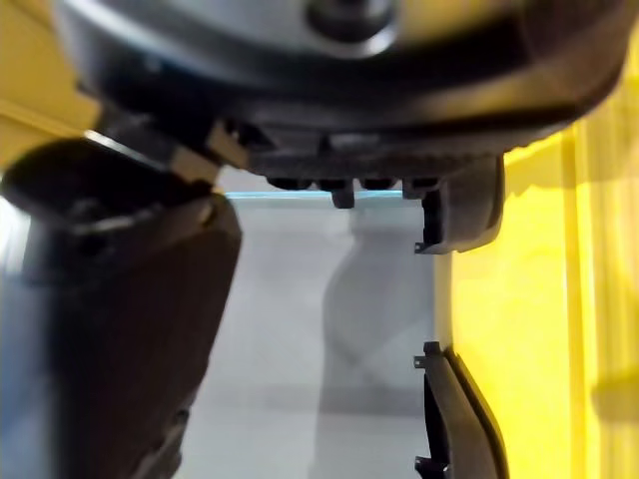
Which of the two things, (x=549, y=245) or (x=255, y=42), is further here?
(x=549, y=245)

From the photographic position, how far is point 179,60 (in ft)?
0.144

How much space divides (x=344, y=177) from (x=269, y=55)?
36 mm

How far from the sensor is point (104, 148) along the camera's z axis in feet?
0.160

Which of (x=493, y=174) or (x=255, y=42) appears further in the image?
(x=493, y=174)

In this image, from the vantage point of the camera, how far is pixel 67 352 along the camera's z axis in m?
0.042

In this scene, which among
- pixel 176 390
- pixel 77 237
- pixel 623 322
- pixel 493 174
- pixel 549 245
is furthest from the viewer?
pixel 493 174

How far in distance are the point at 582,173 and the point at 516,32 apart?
12.0 centimetres

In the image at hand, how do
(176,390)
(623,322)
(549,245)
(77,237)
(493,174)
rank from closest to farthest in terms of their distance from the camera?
(77,237)
(176,390)
(623,322)
(549,245)
(493,174)

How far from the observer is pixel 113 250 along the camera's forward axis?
0.141 feet

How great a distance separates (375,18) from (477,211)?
0.209 m

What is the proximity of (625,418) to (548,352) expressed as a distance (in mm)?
37

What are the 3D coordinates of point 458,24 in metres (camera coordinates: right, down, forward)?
(0.017, -0.029, 0.040)

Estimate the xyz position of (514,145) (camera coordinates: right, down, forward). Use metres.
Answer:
(0.037, -0.019, 0.059)

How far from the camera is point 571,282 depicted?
132 millimetres

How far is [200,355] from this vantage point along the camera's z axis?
6.9 centimetres

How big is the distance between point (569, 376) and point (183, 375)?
156mm

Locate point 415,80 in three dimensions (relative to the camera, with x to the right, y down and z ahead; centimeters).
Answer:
(1.3, -2.4, 4.5)

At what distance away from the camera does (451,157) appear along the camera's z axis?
61 millimetres

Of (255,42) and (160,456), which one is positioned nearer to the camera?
(255,42)

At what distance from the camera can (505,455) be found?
0.204m

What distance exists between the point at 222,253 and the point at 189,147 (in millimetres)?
22

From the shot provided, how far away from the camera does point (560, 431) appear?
5.41 inches
